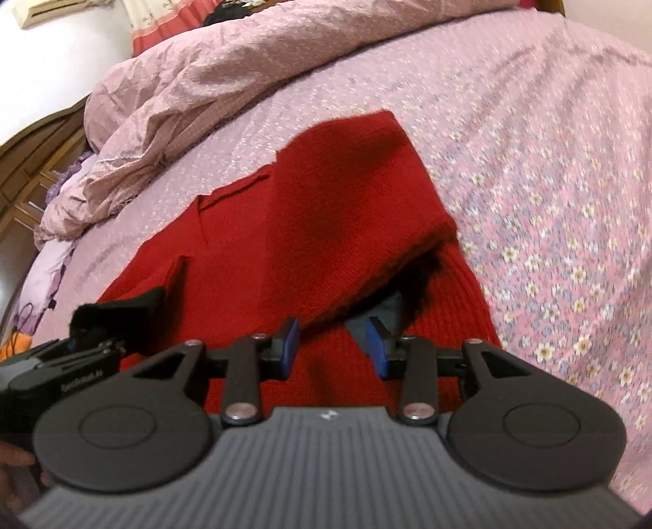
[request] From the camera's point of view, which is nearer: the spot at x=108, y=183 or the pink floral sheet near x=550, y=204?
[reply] The pink floral sheet near x=550, y=204.
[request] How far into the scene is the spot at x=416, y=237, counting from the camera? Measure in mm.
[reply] Roughly 169 mm.
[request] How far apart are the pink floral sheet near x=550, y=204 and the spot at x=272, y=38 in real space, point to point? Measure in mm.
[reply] Roughly 607 mm.
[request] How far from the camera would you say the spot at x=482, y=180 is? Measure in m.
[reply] Roughly 0.209 m.
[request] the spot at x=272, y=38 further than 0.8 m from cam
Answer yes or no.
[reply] No.
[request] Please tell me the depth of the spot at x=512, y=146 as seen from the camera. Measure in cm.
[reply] Roughly 21.4 cm.
